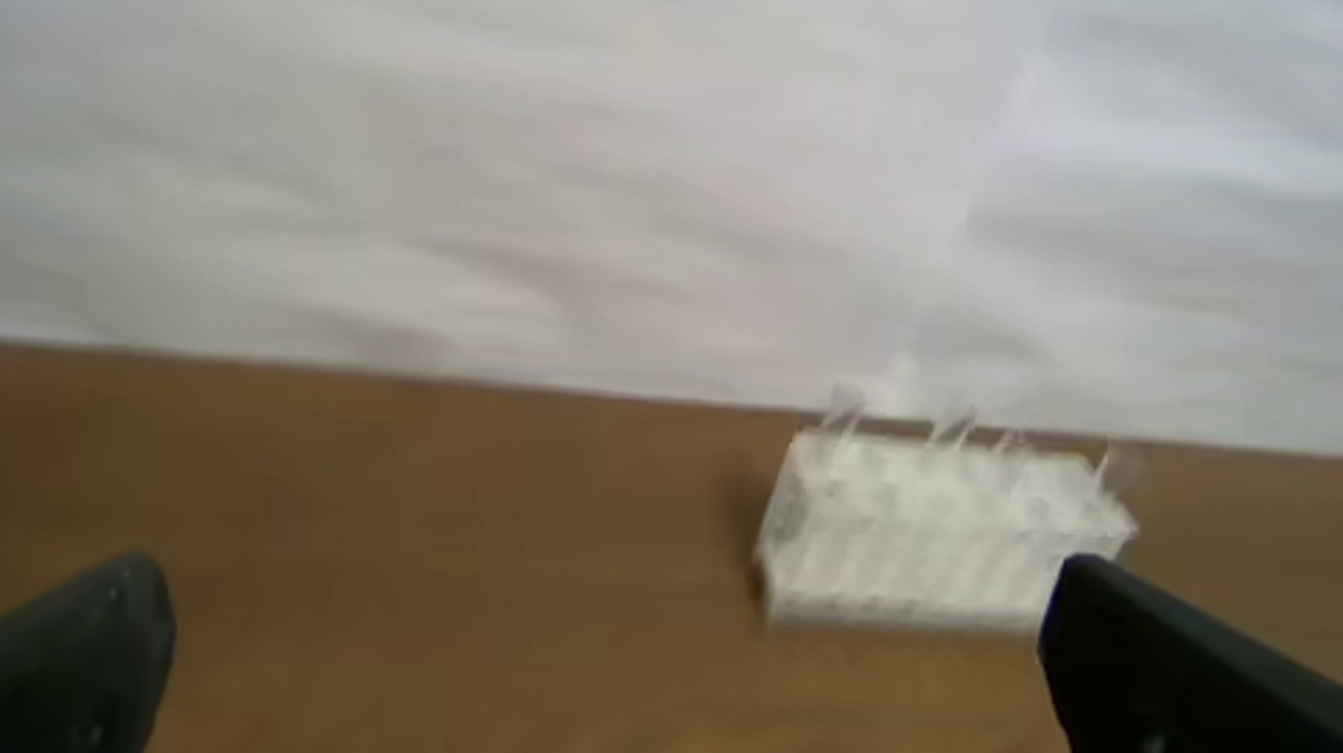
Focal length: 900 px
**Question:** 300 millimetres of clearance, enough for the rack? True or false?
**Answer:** True.

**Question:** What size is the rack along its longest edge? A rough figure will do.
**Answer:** Approx. 195 millimetres.

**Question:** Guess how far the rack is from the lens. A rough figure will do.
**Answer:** Approx. 466 millimetres.

